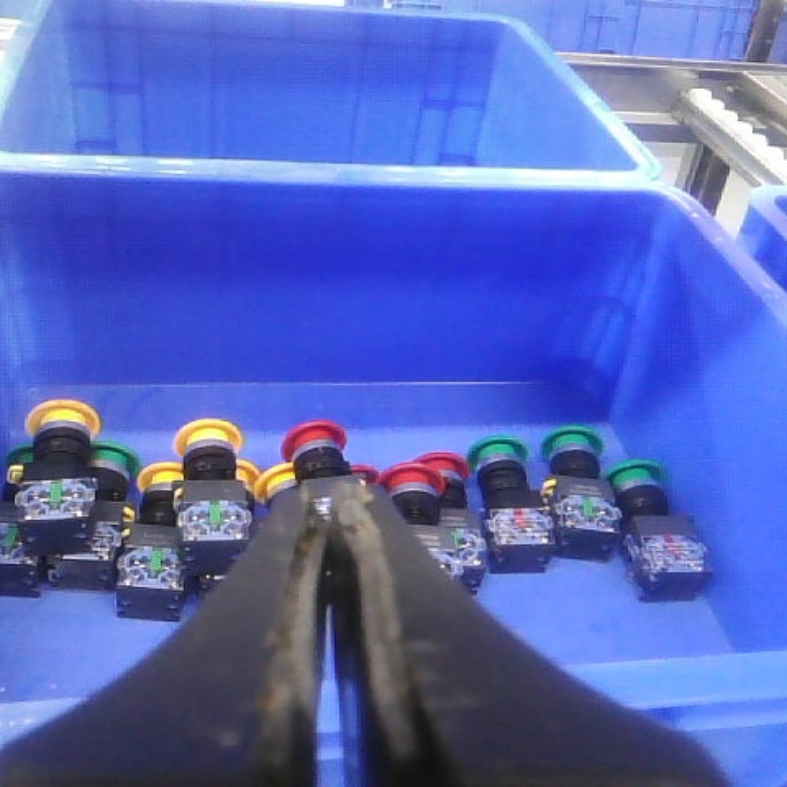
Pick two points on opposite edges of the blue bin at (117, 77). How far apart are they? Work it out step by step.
Real size ≈ 42.6 cm
Opposite edges: (4, 72), (604, 107)
Size in the image = √((604 - 4)² + (107 - 72)²) = 601 px
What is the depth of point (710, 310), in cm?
45.3
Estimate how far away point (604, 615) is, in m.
0.444
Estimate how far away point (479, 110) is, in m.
0.791
